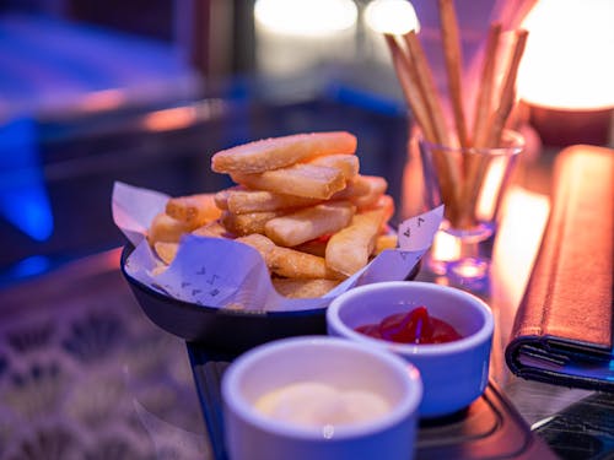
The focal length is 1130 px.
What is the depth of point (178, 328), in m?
0.52
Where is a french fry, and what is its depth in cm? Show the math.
Pixel: (281, 151)
Edge pixels: (211, 163), (355, 139)
Span in pixels = √((355 − 211)² + (163 − 139)²) = 146 px
Real span ≈ 7.0 cm
Depth = focal length × real span ÷ span in pixels = 1130 × 7.0 ÷ 146 = 54.2 cm
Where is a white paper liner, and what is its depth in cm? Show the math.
Pixel: (242, 263)
Edge pixels: (132, 253), (411, 268)
Span in pixels = √((411 − 132)² + (268 − 253)²) = 279 px
Real span ≈ 12.7 cm
Depth = focal length × real span ÷ span in pixels = 1130 × 12.7 ÷ 279 = 51.4 cm
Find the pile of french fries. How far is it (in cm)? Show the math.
Pixel: (290, 210)
Edge pixels: (157, 215), (393, 210)
Span in pixels = √((393 − 157)² + (215 − 210)²) = 236 px
Real span ≈ 11.3 cm
Depth = focal length × real span ÷ span in pixels = 1130 × 11.3 ÷ 236 = 54.1 cm
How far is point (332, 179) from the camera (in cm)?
52.1
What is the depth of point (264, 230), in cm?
53.8
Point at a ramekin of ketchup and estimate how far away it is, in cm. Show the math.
Pixel: (423, 336)
Edge pixels: (345, 292), (488, 374)
Span in pixels = √((488 − 345)² + (374 − 292)²) = 165 px
Real span ≈ 6.9 cm
Depth = focal length × real span ÷ span in pixels = 1130 × 6.9 ÷ 165 = 47.3 cm
